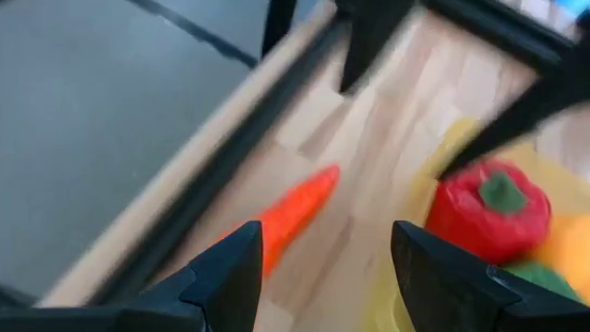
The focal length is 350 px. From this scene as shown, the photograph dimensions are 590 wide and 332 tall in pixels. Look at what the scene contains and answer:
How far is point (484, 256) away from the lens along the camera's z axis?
219 millimetres

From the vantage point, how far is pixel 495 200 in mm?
224

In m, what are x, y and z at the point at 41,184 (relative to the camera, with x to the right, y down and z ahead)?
(-0.797, 0.057, 1.073)

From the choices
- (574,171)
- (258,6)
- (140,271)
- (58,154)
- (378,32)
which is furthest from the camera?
(258,6)

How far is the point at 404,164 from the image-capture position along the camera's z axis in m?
0.321

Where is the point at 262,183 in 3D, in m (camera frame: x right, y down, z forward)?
(-0.026, 0.014, 0.280)

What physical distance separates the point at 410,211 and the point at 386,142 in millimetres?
72

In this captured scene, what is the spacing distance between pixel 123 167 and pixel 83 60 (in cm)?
53.1

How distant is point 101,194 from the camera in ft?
3.581

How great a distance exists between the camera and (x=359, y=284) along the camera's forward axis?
25.5 centimetres

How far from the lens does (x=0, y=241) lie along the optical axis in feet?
3.168

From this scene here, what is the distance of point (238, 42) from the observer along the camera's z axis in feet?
5.222

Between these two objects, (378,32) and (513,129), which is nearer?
(513,129)

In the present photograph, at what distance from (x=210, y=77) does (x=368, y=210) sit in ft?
4.243

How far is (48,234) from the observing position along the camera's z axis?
1000mm

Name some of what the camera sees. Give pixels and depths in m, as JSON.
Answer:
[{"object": "carrot", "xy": [295, 209], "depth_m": 0.249}]

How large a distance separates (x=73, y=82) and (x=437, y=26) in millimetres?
1328

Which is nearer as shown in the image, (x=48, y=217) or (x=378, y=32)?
(x=378, y=32)
